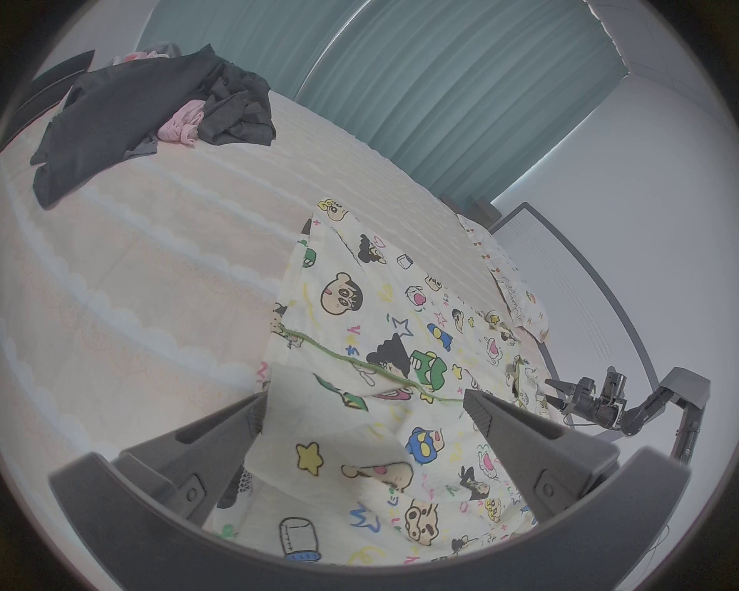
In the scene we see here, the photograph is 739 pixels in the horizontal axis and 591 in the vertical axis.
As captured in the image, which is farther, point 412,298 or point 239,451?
point 412,298

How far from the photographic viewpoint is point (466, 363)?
26.0cm

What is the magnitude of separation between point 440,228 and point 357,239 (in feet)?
1.706

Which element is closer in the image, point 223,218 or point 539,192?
point 223,218

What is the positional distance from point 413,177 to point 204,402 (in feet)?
5.417

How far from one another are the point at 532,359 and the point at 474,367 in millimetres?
525

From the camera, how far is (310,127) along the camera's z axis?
530 mm

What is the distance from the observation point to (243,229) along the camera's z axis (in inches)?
6.73

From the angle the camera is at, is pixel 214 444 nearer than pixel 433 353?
Yes

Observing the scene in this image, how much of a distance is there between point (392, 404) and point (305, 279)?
133mm

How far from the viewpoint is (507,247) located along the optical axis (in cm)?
114.9

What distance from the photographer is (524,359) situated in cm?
37.0

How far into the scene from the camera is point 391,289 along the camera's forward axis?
0.233 meters

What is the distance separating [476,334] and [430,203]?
29.39 inches

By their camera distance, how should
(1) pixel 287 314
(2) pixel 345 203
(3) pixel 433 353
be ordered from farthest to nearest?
1. (2) pixel 345 203
2. (3) pixel 433 353
3. (1) pixel 287 314

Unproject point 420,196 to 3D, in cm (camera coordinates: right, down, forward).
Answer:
(23.5, -44.1, 82.0)

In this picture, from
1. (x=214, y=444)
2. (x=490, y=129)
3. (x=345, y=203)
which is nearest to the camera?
(x=214, y=444)

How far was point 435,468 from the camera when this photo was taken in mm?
139

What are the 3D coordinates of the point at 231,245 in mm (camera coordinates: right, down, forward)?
(-123, -45, 154)

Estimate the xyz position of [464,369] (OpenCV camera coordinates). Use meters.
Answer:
(0.132, 0.101, 0.246)

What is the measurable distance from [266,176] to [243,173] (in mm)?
34

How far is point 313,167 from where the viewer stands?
0.341 meters

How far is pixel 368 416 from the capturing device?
12.7cm
